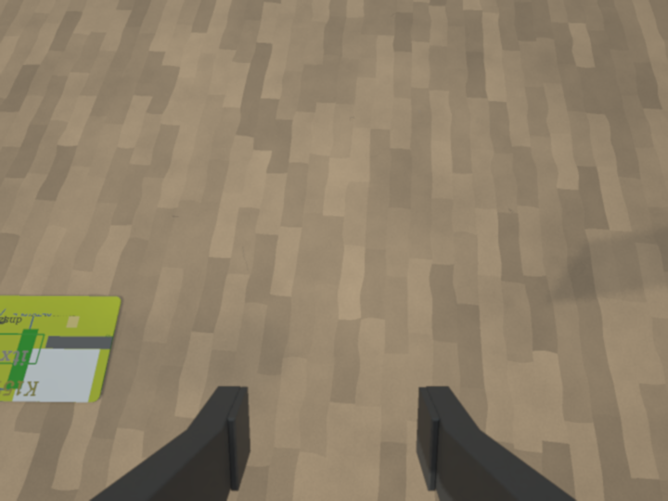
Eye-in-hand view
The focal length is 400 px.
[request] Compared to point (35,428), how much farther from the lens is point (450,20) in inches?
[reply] ~4.0 inches.
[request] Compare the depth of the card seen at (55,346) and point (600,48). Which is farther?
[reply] Point (600,48).
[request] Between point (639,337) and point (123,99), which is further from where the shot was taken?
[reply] Point (123,99).
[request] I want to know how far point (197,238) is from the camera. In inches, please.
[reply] ~9.2 inches.
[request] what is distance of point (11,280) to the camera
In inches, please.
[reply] ~8.8 inches.
